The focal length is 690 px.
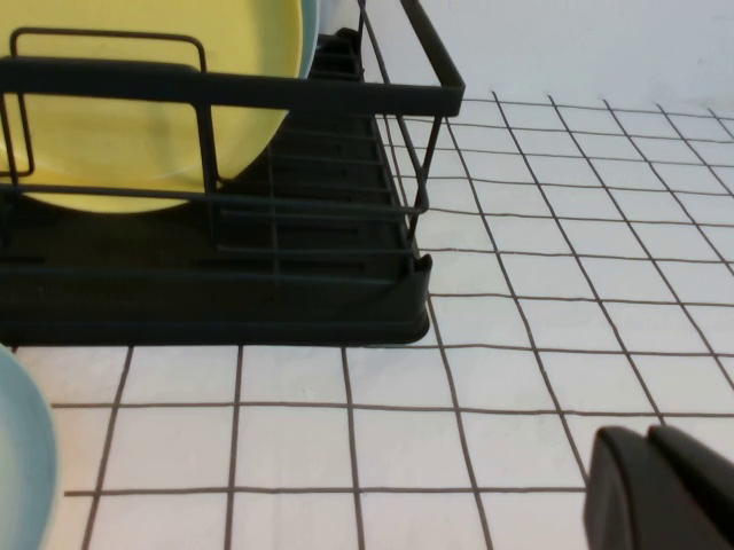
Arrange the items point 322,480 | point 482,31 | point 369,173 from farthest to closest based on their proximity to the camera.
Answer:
point 482,31 → point 369,173 → point 322,480

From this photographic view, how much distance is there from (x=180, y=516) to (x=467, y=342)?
0.515 feet

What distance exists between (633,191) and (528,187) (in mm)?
77

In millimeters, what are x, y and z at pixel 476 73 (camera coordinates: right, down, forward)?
(95, -168, 558)

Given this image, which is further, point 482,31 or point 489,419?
point 482,31

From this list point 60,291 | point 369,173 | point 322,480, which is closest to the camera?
point 322,480

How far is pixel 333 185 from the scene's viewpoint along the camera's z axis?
0.398m

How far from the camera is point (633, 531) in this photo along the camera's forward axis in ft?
0.277

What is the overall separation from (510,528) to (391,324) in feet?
0.342

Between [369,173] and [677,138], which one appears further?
[677,138]

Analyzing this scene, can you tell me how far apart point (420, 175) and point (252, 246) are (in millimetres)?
93

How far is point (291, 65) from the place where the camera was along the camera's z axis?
13.84 inches

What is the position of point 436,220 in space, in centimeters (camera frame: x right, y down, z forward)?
(4.7, -3.8, 41.8)

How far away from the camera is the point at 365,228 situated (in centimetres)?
37.3

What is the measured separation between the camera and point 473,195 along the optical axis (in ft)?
1.460

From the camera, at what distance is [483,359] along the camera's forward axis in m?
0.333

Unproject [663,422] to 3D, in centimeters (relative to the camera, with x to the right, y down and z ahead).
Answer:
(14.0, 6.4, 32.1)

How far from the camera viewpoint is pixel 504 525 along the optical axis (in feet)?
0.879

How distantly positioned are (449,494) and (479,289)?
130 millimetres

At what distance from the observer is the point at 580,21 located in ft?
1.766

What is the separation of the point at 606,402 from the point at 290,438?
0.149 m

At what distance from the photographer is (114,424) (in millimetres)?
277
